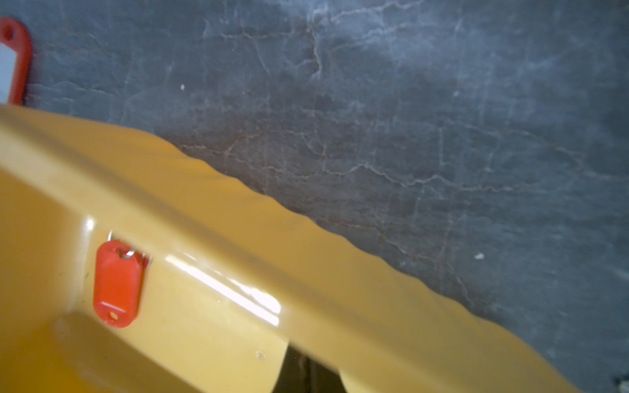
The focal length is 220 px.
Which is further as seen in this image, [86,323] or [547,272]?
[86,323]

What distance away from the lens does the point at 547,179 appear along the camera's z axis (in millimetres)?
77

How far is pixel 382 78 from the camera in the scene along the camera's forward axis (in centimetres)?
8.1

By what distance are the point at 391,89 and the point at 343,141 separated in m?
0.024

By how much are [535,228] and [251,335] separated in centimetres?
12.5

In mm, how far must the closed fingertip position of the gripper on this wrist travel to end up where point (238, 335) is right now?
39

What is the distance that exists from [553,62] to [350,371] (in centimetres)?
11.7

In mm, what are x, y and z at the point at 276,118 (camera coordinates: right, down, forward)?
(-13, -29, 90)

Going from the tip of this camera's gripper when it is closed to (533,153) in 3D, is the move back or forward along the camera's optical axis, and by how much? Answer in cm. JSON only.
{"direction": "back", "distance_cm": 1.9}

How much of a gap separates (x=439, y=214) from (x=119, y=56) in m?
0.149

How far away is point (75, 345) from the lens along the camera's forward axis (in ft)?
0.395

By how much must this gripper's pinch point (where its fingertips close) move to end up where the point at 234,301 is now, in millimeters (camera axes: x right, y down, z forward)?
(-35, -4, 7)

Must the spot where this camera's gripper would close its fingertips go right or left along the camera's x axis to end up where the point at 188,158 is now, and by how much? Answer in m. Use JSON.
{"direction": "left", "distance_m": 0.055}

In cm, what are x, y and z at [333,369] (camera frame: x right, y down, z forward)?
(0.7, 4.8, 6.6)

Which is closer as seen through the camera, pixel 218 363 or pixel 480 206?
pixel 480 206

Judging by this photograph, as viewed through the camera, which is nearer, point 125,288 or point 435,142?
point 435,142

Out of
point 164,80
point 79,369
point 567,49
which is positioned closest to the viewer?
point 567,49

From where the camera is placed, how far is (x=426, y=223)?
0.087 m

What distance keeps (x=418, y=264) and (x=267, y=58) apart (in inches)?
3.85

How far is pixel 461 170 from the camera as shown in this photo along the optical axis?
0.081 meters

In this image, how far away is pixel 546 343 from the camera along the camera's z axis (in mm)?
87

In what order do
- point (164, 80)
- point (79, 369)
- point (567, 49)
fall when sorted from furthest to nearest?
point (79, 369) → point (164, 80) → point (567, 49)

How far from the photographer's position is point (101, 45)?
9.7cm

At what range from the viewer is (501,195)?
0.081 m

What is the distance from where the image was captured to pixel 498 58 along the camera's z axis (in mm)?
74

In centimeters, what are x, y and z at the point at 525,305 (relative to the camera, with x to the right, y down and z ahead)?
(8.5, 4.0, 8.6)

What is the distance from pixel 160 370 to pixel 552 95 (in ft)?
0.682
